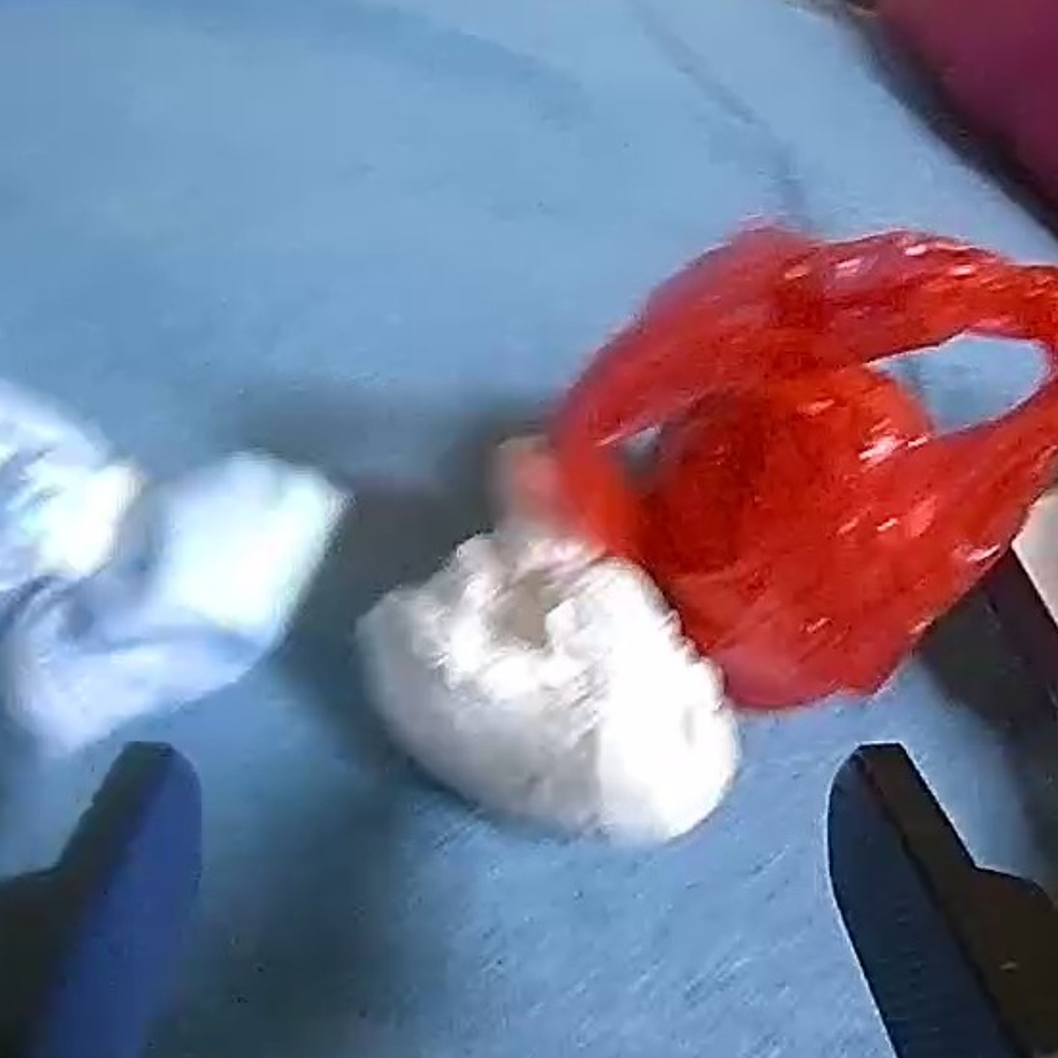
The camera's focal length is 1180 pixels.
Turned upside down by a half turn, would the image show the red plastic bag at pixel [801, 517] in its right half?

no

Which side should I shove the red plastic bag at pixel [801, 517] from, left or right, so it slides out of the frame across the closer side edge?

left

